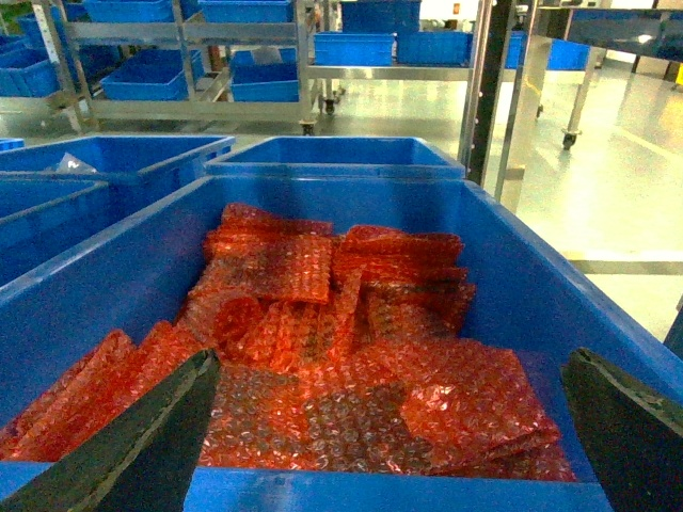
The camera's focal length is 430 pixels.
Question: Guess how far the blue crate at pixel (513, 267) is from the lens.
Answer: 14 in

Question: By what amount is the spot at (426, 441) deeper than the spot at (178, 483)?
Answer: 6 in

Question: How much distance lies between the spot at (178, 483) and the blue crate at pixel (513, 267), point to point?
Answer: 13 in

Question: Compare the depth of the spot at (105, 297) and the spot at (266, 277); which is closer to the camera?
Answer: the spot at (105, 297)

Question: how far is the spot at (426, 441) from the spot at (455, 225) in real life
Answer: 14 in

